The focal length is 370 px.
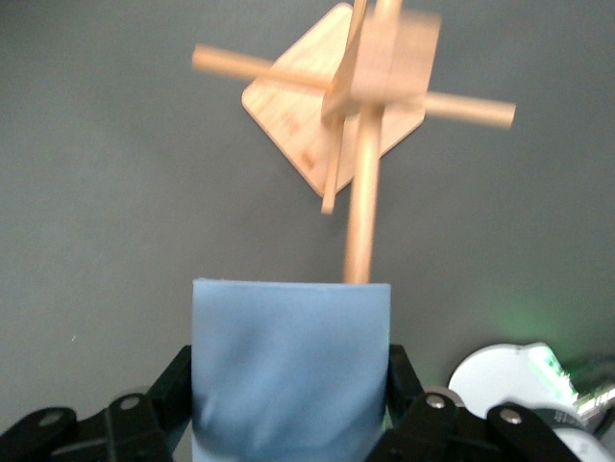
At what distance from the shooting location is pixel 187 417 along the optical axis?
13.7cm

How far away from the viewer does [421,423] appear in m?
0.100

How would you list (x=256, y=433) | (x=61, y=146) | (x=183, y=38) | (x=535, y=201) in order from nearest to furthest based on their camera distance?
(x=256, y=433)
(x=183, y=38)
(x=61, y=146)
(x=535, y=201)

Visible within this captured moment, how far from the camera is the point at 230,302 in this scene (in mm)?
115

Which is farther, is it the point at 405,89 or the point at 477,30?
the point at 477,30

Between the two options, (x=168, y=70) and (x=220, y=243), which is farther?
(x=220, y=243)

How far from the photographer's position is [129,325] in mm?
516

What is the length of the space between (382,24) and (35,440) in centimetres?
15.1

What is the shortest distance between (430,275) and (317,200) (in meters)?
0.185

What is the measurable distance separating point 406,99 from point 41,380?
64.7 centimetres

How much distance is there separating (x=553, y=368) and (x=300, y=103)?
505 mm

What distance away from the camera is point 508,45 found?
0.429m

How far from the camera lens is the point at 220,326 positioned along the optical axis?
116 millimetres

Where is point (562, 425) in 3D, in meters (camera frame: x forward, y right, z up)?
(0.400, 0.274, -0.210)

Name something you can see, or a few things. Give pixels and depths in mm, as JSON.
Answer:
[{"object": "cup", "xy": [291, 372], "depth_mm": 111}]

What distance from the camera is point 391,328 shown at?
0.527 metres

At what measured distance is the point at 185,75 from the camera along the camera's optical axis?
430 millimetres

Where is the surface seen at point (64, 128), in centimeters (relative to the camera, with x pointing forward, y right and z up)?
(44.3, -29.5, 12.5)
